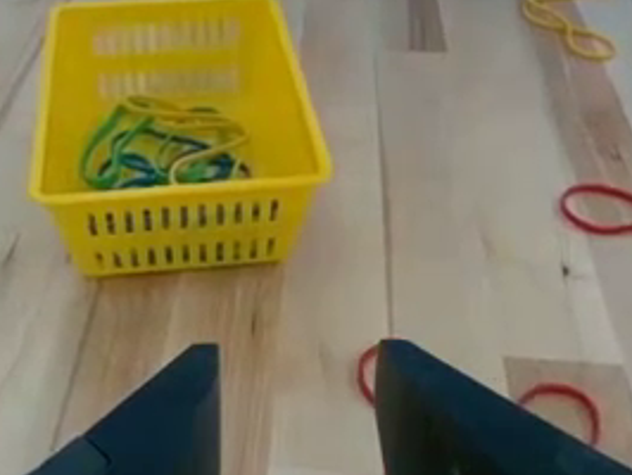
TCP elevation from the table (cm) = 15.1
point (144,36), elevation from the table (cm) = 4.1
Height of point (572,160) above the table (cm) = 0.0
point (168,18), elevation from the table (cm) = 4.9
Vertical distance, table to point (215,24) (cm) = 4.5
